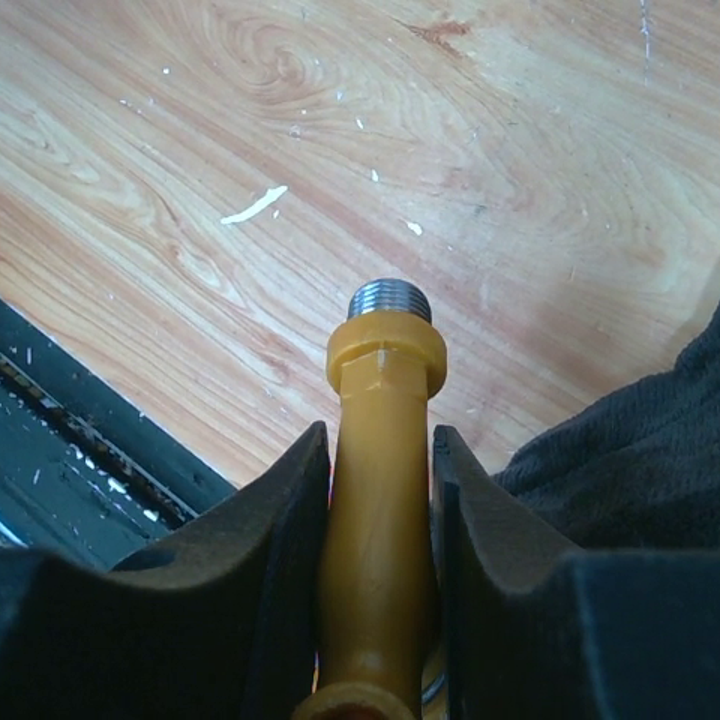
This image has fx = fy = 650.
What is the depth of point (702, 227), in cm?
21.2
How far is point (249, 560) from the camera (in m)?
0.07
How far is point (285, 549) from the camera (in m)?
0.09
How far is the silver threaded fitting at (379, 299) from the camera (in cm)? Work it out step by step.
Physical span ≈ 1.8 cm
Endpoints: (353, 298), (428, 302)
Apparent span = √((428 - 353)² + (302 - 298)²) = 75 px
Depth = focal length · physical span / apparent span = 650 · 1.8 / 75 = 15.6 cm
